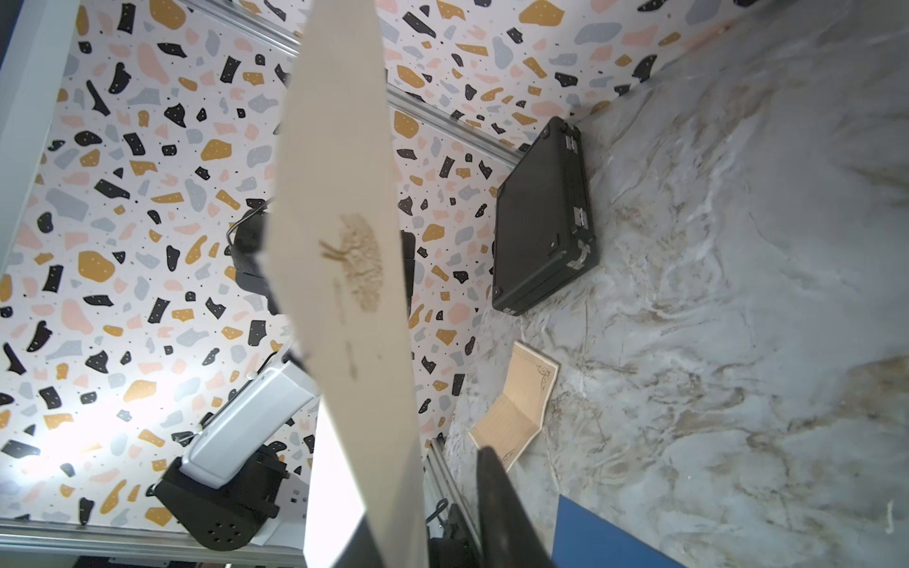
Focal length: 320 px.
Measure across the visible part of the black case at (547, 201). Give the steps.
True size ≈ 30.8 cm
Opposite edges: (544, 298), (550, 120)
Size in the image = √((550 - 544)² + (298 - 120)²) = 178 px
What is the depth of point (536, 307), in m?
0.57
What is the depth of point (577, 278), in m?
0.49
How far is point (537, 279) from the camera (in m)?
0.50
